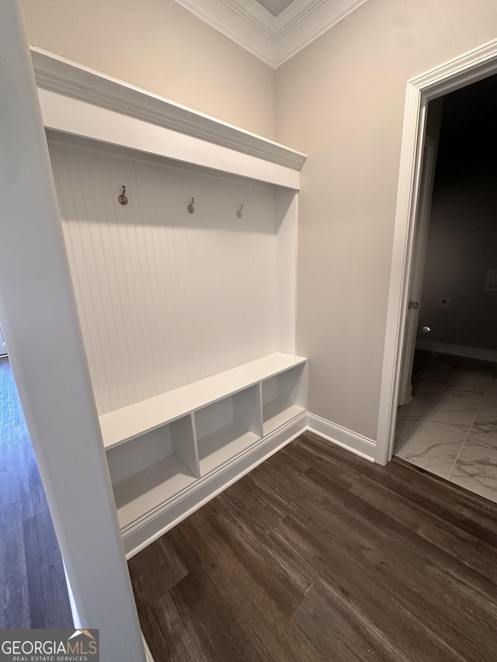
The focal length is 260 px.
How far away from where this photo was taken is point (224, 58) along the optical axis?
1606mm

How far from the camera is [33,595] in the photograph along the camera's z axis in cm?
114

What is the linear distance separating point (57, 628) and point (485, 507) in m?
2.13

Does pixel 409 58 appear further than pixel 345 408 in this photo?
No

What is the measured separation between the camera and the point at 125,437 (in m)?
1.19

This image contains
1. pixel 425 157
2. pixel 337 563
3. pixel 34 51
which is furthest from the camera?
pixel 425 157

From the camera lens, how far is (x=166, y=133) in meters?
1.23

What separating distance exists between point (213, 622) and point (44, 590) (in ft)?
2.60

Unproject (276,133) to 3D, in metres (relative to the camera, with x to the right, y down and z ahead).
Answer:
(0.21, -1.49, 1.97)

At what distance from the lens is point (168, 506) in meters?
1.39

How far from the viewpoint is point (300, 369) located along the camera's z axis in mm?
2174

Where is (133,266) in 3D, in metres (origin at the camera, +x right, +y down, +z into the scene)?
(-0.61, -0.34, 1.39)

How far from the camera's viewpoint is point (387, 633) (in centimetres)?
97

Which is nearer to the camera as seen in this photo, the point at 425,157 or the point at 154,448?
the point at 154,448

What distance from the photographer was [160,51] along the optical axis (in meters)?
1.35

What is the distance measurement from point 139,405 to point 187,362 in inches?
15.1

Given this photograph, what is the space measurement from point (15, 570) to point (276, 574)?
48.9 inches

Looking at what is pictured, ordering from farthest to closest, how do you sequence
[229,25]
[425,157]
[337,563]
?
[425,157] > [229,25] > [337,563]

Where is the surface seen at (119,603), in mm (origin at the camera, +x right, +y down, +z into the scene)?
(-364, 771, 738)

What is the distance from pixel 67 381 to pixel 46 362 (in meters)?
0.06

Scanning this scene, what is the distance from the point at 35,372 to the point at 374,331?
1.72 meters

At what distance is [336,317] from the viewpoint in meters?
1.88

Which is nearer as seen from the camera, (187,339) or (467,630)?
(467,630)
